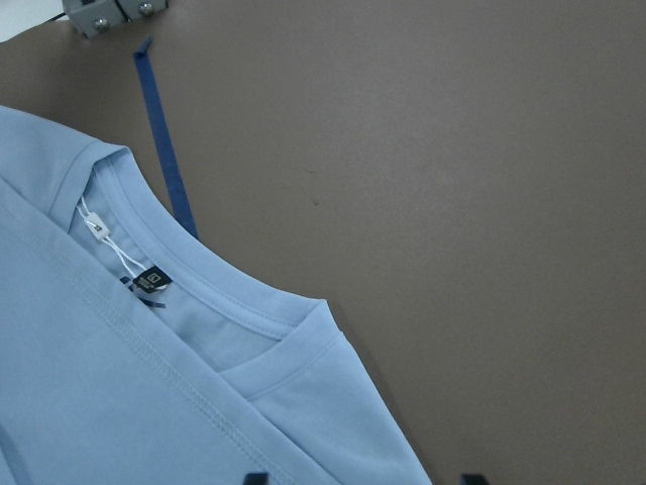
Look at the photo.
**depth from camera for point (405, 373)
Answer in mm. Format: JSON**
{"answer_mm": 225}

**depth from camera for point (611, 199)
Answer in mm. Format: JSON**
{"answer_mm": 248}

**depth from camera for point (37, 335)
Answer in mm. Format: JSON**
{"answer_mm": 252}

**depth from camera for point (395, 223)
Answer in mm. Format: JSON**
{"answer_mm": 256}

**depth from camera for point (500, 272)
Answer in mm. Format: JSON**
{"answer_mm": 240}

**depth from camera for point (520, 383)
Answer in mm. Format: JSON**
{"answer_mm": 217}

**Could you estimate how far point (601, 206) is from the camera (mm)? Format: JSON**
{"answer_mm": 247}

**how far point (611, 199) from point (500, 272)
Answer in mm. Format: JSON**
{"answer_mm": 74}

